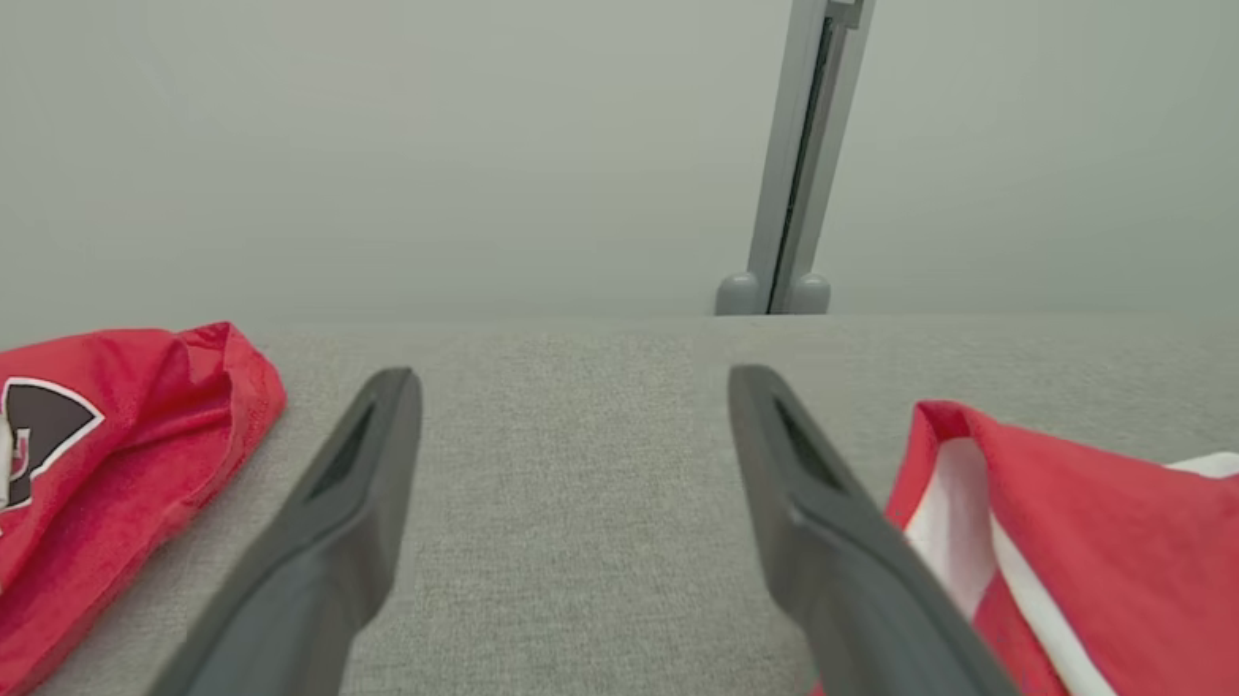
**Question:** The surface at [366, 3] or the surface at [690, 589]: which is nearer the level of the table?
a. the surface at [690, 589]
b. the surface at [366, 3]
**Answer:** a

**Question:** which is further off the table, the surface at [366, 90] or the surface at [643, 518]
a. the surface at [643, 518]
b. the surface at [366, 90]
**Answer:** b

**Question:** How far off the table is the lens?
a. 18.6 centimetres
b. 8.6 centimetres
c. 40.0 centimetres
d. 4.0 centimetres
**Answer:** a

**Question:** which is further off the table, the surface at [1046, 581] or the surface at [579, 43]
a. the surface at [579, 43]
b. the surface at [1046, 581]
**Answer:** a

